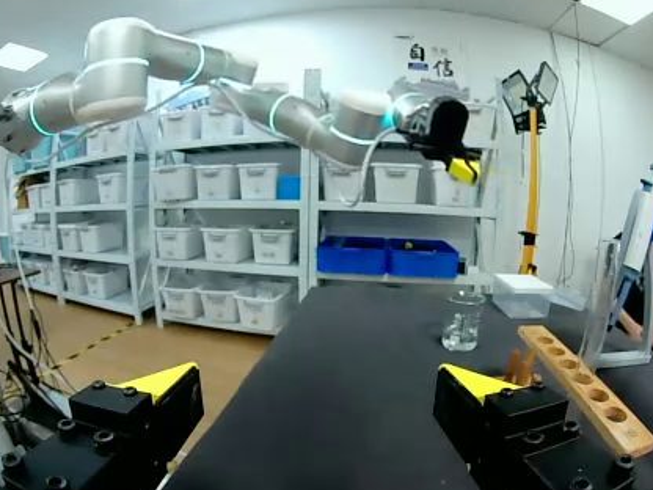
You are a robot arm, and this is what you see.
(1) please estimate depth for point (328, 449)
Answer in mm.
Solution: about 265 mm
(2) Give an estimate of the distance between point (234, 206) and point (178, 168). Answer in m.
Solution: about 0.482 m
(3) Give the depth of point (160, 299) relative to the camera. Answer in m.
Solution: about 2.274 m
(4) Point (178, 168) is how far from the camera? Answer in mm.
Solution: about 2031 mm
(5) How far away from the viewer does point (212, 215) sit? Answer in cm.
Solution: about 258.8 cm
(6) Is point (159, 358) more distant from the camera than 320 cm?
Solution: no
